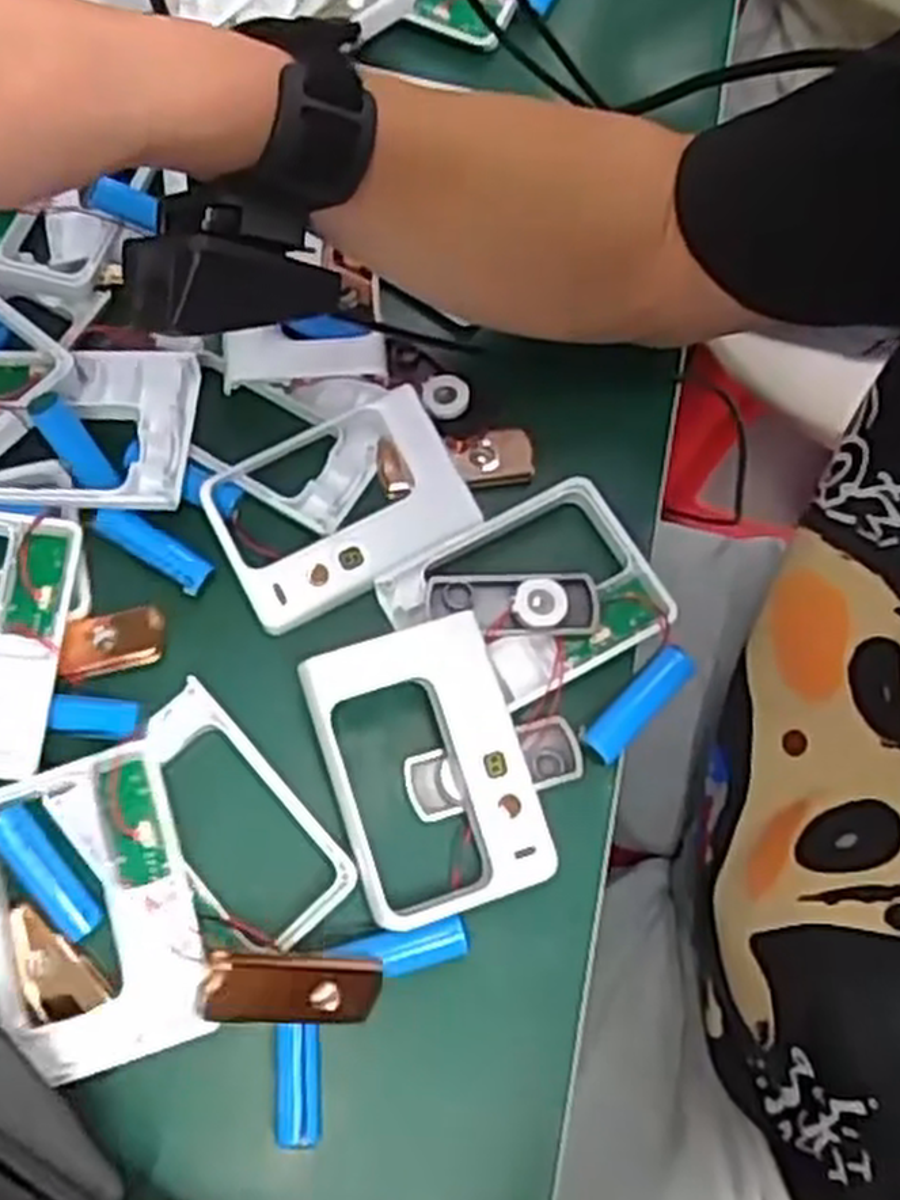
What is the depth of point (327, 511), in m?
0.404
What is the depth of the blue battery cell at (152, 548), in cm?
40.8
